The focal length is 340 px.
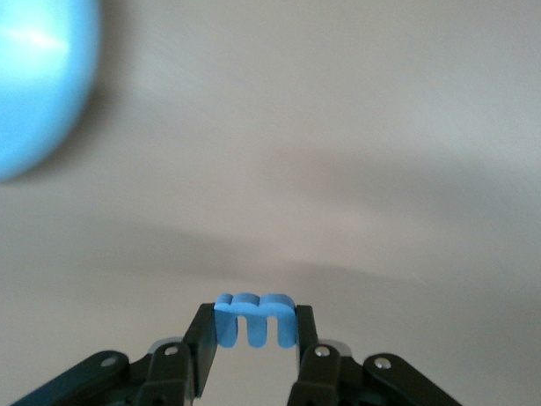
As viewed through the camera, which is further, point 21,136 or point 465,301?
point 465,301

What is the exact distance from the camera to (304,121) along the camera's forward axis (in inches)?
8.06

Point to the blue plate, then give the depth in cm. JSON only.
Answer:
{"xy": [32, 79], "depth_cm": 20.2}

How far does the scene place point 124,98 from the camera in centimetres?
20.8

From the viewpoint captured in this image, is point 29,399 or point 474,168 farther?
point 474,168

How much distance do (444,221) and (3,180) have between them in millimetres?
287

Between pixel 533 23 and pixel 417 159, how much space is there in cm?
9.3

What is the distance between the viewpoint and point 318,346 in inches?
4.67

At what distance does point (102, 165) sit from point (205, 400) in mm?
187

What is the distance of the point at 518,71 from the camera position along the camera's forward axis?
0.19m

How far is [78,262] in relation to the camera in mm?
236

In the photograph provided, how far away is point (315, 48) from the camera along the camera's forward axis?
195mm

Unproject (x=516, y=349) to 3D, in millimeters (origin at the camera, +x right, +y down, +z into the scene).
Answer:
(171, 101, 230)

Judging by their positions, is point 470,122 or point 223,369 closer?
point 470,122

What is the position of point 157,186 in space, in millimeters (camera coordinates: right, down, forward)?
(-73, -11, 220)

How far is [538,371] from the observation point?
9.18 inches

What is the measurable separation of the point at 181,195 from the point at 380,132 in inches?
5.10

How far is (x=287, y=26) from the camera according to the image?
193 millimetres
